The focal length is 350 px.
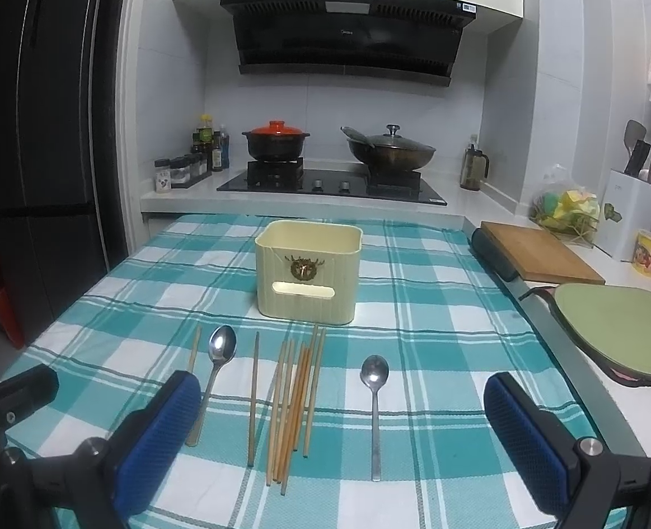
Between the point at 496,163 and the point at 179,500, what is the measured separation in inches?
53.89

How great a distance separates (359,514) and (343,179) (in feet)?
3.750

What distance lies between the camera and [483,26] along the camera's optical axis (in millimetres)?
1050

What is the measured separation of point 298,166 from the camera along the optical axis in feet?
3.979

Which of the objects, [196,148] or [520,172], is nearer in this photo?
[520,172]

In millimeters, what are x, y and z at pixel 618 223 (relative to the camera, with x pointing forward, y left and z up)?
(698, -813, 120)

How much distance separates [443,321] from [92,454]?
55.5 cm

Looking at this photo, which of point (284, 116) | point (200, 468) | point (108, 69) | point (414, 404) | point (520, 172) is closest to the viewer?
point (200, 468)

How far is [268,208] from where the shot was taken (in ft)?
3.216

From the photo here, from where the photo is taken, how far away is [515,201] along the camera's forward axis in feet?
3.323

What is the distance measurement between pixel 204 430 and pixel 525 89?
4.103 ft

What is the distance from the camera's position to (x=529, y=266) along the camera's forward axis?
0.580 m

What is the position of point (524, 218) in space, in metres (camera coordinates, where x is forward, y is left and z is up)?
(0.990, -0.650, 0.156)

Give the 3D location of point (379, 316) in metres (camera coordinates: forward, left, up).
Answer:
(0.559, -0.089, -0.086)

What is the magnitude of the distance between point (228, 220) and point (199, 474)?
0.770 m

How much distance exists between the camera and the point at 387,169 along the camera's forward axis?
112.6cm

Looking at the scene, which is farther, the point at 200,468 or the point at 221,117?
the point at 221,117

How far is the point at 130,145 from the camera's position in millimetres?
884

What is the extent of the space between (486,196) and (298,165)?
73.9 cm

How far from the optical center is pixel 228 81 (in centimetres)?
133.5

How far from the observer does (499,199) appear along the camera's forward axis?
1.136 meters

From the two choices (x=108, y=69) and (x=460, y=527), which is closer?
(x=460, y=527)

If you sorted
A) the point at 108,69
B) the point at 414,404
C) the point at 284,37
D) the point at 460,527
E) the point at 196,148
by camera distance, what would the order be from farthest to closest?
the point at 196,148 → the point at 284,37 → the point at 108,69 → the point at 414,404 → the point at 460,527
